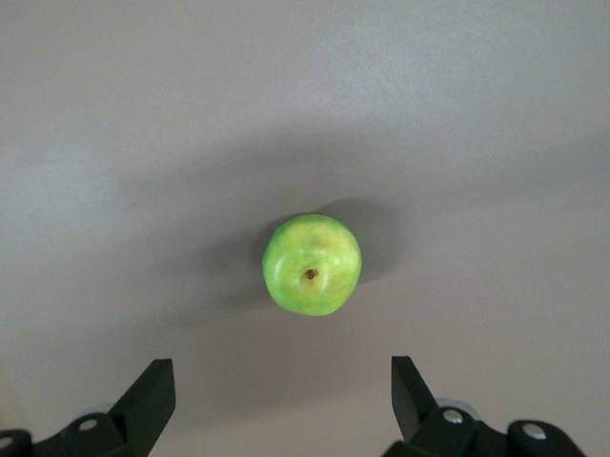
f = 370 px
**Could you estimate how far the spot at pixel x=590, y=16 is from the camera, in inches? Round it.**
about 11in

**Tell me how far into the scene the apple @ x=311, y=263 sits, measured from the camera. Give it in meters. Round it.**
about 0.28m

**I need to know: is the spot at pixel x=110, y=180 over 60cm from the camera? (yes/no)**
no

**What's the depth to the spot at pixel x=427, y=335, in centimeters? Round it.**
about 37cm

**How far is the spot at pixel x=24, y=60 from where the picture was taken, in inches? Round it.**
about 12in

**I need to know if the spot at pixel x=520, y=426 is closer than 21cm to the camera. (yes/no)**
yes

